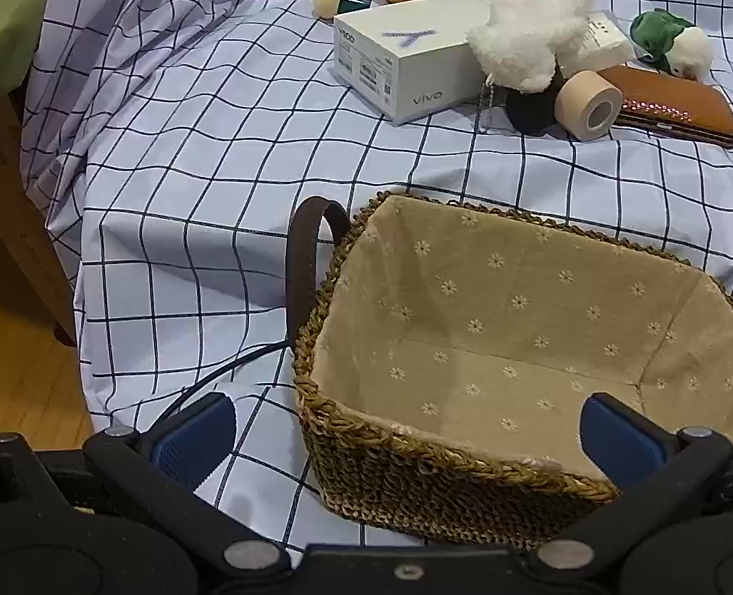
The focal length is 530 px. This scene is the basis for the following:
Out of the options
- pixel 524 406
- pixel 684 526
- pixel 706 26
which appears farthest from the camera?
pixel 706 26

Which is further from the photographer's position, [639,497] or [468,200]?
[468,200]

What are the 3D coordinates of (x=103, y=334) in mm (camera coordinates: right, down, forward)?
(-186, 27, 342)

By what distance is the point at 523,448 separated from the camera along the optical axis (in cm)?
27.3

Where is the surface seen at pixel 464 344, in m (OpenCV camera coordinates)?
(0.061, 0.030, 0.330)

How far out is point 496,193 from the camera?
1.022 feet

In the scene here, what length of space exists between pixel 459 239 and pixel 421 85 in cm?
11.6

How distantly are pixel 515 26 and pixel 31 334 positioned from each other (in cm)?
104.6

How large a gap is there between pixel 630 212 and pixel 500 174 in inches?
3.43

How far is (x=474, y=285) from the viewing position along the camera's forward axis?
319 millimetres

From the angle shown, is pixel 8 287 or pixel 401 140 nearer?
pixel 401 140

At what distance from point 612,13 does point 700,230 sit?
34.6cm

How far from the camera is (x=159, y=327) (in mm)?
348

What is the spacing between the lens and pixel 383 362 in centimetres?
29.2

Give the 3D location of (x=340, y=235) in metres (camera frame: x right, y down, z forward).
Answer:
(-0.013, -0.031, 0.264)

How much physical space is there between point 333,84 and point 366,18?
0.061 metres

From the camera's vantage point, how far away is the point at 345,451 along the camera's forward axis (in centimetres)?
18.4

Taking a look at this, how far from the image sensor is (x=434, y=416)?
11.39 inches

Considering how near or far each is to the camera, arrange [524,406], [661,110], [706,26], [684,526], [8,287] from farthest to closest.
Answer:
1. [8,287]
2. [706,26]
3. [661,110]
4. [524,406]
5. [684,526]

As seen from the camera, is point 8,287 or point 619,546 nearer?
point 619,546

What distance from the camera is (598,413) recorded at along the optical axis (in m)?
0.120

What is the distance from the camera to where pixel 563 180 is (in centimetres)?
31.4

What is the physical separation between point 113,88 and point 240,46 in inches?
4.57
